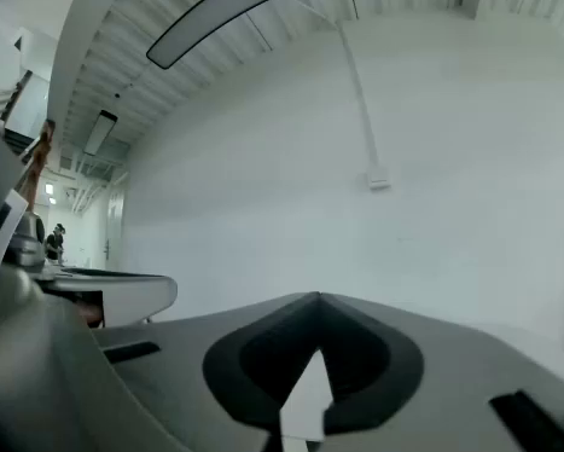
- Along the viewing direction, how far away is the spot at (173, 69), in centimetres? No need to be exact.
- The spot at (173, 69) sits about 117 centimetres away.
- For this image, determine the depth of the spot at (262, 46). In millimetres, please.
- Roughly 1027 millimetres.
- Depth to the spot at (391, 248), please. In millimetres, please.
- I'd say 634 millimetres.
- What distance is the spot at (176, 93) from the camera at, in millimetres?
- Its depth is about 1484 millimetres.
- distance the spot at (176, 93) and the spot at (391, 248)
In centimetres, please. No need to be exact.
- Close to 223 centimetres.
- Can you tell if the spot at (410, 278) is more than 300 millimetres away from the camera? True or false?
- True.
